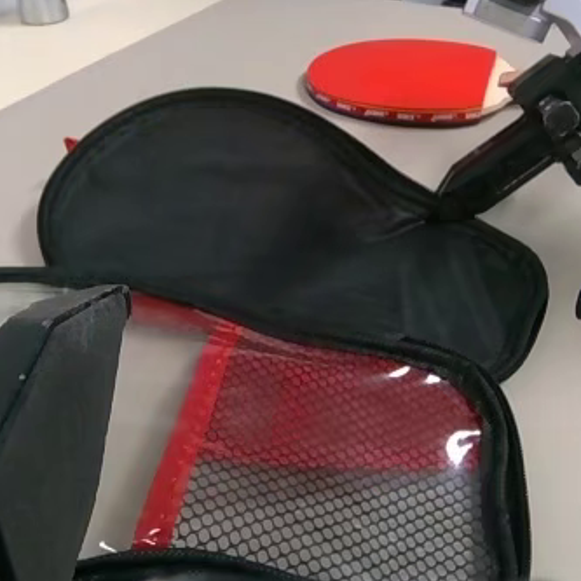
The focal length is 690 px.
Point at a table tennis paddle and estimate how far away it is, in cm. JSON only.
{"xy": [379, 72], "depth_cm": 55.1}
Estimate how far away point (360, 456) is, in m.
0.24
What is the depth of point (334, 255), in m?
0.35
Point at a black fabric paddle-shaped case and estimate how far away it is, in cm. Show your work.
Location: (224, 199)
Edge pixels: (70, 155), (545, 289)
Span in the image = sqrt((545 - 70)^2 + (289 - 155)^2) = 494 px
Real span: about 26.5 cm
Depth = focal length * real span / span in the image = 690 * 26.5 / 494 = 37.0 cm
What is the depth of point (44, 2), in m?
0.70
